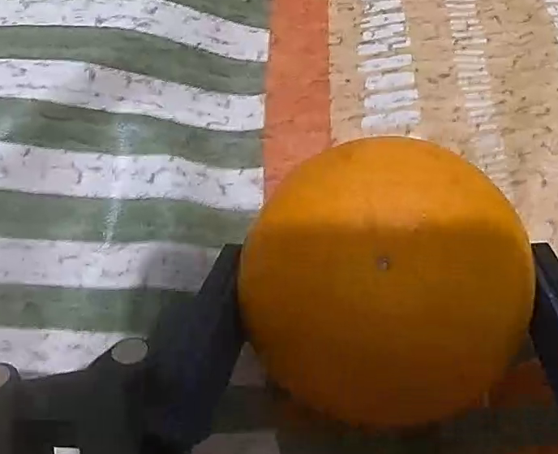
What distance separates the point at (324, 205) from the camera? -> The point at (324, 205) sits about 9.5 cm away.
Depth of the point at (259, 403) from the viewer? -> That's 11.8 cm.
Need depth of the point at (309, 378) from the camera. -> Looks like 9.5 cm.
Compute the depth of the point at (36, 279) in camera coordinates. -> 12.5 cm.
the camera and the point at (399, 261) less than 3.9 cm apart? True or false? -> False.
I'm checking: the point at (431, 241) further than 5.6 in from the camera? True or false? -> False.
